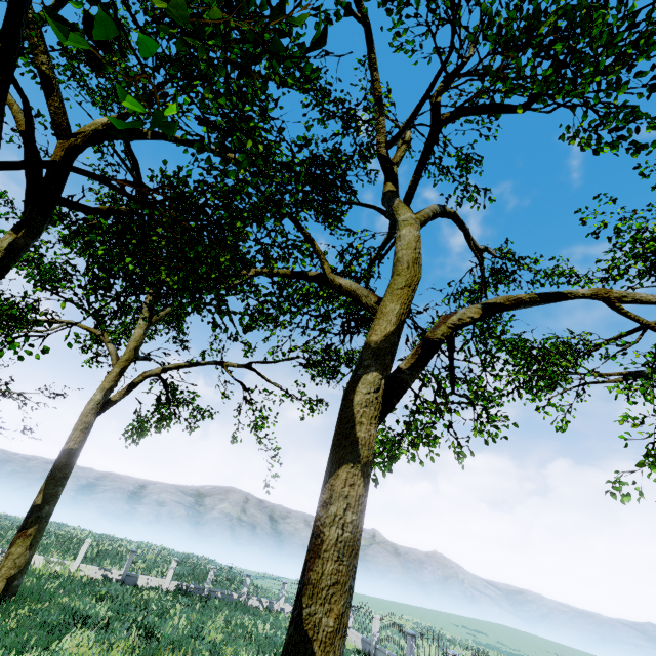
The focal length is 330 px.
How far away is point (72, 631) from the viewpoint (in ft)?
41.5

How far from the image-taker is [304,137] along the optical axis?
8.79 metres

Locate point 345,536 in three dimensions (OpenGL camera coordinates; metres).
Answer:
(0.26, -3.00, -4.71)

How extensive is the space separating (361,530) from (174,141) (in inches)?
496

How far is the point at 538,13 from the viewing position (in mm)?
7625

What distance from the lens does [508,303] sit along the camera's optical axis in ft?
24.3

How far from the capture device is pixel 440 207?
10.8 m

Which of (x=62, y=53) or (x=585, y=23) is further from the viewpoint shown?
(x=62, y=53)

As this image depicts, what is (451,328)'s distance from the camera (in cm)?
704

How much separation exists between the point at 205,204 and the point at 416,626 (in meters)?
47.4

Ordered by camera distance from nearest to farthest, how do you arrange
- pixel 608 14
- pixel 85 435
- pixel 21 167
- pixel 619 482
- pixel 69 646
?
pixel 608 14 → pixel 21 167 → pixel 619 482 → pixel 69 646 → pixel 85 435

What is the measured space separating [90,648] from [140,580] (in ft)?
43.2

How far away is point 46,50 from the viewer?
8625 mm

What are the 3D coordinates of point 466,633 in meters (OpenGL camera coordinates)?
(19.09, -42.06, -45.09)

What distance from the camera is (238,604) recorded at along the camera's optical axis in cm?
2472

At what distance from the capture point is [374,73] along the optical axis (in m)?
11.5

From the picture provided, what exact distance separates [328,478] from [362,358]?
217 centimetres

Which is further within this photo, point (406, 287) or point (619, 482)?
point (619, 482)

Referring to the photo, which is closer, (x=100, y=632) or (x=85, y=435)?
(x=100, y=632)

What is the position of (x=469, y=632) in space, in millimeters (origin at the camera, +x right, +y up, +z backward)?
(20275, -43550, -46844)

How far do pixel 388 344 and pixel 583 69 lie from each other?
628 centimetres

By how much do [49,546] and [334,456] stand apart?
113ft

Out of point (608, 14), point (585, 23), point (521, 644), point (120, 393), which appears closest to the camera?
point (608, 14)
